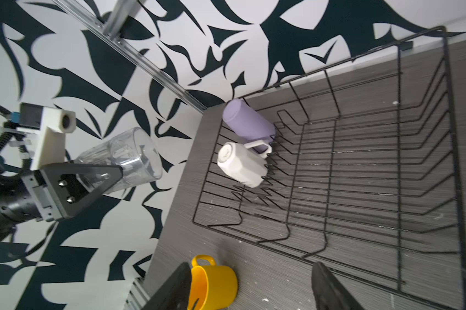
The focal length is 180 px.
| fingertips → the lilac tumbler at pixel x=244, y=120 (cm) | 35 |
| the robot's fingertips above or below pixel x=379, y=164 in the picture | below |
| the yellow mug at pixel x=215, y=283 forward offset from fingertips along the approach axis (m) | 0.17 |
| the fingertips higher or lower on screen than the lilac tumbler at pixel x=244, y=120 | lower |
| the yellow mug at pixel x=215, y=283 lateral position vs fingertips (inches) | left: 3 |
